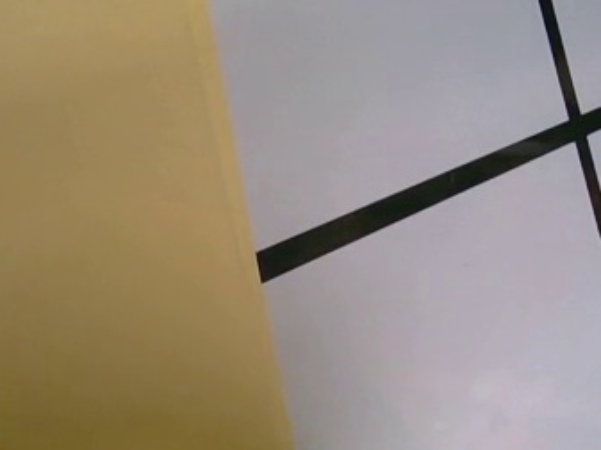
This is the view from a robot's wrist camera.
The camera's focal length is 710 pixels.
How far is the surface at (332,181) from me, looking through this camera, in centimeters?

9.9 cm

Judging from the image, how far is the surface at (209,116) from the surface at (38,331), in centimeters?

3.2 cm

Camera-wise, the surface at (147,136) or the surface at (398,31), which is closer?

the surface at (147,136)

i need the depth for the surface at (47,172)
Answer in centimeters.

7.7 cm

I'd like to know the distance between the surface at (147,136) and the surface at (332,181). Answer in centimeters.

2.7 cm

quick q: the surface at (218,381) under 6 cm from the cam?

no

